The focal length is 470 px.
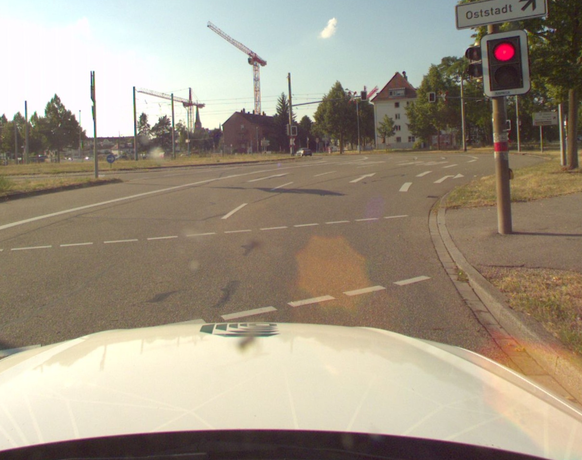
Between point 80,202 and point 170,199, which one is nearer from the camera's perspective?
point 80,202

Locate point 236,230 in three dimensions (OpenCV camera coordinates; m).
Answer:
(-1.05, 0.00, 8.73)

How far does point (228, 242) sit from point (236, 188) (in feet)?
30.9

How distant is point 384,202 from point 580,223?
458 centimetres

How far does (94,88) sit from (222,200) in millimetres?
11043

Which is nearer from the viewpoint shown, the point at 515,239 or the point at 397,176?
the point at 515,239

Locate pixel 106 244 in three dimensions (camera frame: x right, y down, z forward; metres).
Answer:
(-2.99, 0.23, 7.40)

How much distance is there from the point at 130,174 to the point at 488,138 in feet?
190

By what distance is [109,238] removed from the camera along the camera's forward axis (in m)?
7.87

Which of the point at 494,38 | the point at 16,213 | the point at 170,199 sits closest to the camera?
the point at 16,213

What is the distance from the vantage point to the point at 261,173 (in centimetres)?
2429

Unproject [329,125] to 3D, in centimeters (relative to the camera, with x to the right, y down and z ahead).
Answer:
(600, -1709, 7711)

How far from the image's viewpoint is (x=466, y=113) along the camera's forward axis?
209 feet

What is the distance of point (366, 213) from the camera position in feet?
35.3

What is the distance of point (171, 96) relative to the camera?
58.1 metres

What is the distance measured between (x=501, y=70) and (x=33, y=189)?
17.3 m

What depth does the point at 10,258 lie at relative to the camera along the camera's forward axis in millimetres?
6482

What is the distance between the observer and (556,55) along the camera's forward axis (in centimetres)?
1638

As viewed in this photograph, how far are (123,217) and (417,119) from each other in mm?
61338

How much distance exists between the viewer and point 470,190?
44.4 feet

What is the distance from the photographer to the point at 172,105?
58.4 meters

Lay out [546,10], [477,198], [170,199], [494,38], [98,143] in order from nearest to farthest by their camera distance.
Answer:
1. [546,10]
2. [477,198]
3. [170,199]
4. [494,38]
5. [98,143]

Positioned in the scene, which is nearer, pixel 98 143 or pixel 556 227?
pixel 556 227
